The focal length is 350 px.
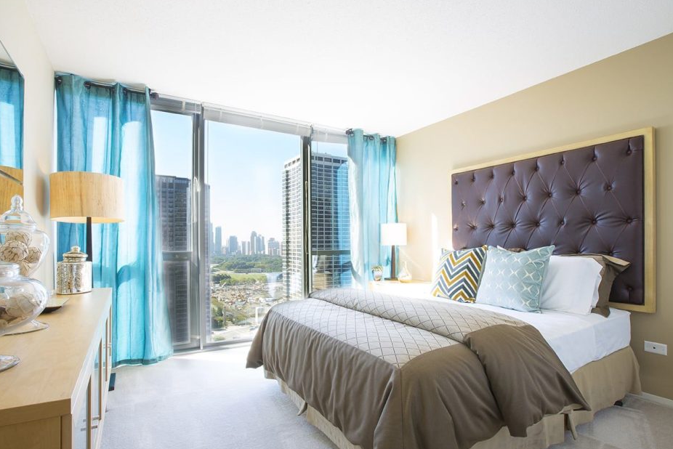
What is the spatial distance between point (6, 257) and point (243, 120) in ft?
8.97

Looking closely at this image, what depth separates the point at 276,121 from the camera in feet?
12.8

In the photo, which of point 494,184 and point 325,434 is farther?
point 494,184

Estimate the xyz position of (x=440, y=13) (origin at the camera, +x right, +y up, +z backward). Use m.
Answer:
(0.62, 1.27, -2.16)

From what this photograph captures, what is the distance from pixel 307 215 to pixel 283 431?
7.95 feet

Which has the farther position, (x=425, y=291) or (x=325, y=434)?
(x=425, y=291)

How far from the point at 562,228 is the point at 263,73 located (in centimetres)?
268

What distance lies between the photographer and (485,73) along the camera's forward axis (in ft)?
9.46

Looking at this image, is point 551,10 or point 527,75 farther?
point 527,75

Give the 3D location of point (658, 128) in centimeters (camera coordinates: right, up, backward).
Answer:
(217, 65, -244)

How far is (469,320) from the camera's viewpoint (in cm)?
178

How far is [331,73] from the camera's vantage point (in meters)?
2.88

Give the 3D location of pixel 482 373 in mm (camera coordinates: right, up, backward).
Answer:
(615, -629, -1493)

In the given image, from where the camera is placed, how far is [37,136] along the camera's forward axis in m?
2.27

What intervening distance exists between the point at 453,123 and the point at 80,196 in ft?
11.3

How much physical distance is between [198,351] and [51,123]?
2323 millimetres

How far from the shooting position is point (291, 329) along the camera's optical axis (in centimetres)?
220

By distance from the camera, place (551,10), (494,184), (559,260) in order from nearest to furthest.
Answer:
(551,10) < (559,260) < (494,184)

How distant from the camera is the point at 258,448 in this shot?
1.87 meters

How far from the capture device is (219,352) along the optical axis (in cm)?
348

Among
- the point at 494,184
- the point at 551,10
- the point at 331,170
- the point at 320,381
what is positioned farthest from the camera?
the point at 331,170

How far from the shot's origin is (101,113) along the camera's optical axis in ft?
9.75

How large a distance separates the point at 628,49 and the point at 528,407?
2.62 m
